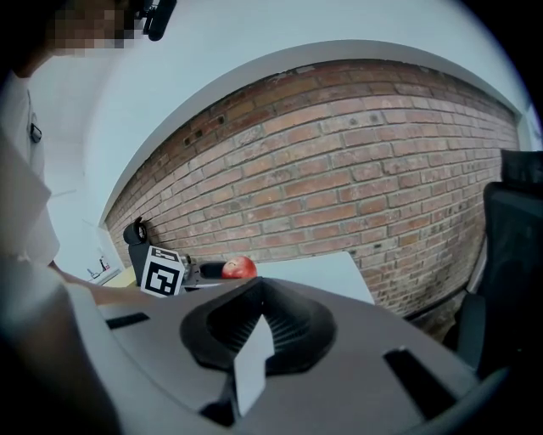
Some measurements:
Question: Find an apple. Give the pixel, then the depth in centimeters.
Answer: (238, 269), 25.6 cm

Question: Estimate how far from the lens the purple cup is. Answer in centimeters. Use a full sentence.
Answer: No purple cup in view, so I can't say.

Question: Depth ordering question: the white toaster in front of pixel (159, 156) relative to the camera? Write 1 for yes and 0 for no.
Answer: The camera can't see the white toaster from here.

